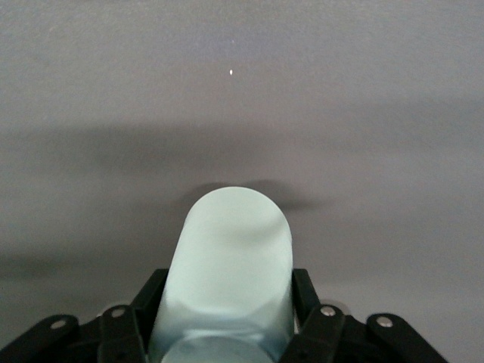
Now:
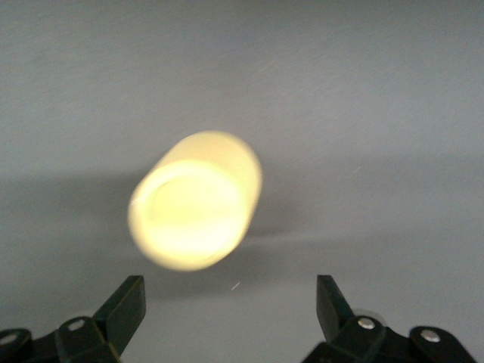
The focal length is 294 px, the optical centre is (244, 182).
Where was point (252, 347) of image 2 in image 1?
[264, 166]
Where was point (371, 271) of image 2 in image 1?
[447, 48]
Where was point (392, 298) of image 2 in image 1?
[473, 96]
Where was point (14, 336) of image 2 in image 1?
on the gripper
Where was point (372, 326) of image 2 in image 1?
on the gripper
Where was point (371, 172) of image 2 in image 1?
out of view
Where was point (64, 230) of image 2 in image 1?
out of view
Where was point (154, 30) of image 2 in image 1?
out of view
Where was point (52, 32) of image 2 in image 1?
out of view
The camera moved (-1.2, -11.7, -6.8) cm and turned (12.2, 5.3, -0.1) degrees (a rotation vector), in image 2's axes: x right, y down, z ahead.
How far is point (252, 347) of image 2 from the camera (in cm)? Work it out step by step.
In image 1: (264, 166)
Lens distortion: small
With the camera's turn undone = (264, 166) rotated by (-12.2, -5.3, 0.1) degrees = (237, 229)
Parallax in y = 229 - 347 = -118 px
Pixels from centre = 229 - 182 = 47 px
Depth = (focal length * move down - pixels from centre * move ahead) / parallax = (294 * (-11.7) - 47 * (-6.8)) / (-118) = (-3439.8 - (-319.6)) / (-118) = -3120.2 / (-118) = 26.4 cm
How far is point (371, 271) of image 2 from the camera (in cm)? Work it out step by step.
In image 1: (447, 48)
Lens distortion: small
With the camera's turn undone = (447, 48) rotated by (-12.2, -5.3, 0.1) degrees = (398, 123)
Parallax in y = 123 - 271 = -148 px
Pixels from centre = 123 - 182 = -59 px
Depth = (focal length * move down - pixels from centre * move ahead) / parallax = (294 * (-11.7) - (-59) * (-6.8)) / (-148) = (-3439.8 - 401.2) / (-148) = -3841 / (-148) = 26.0 cm
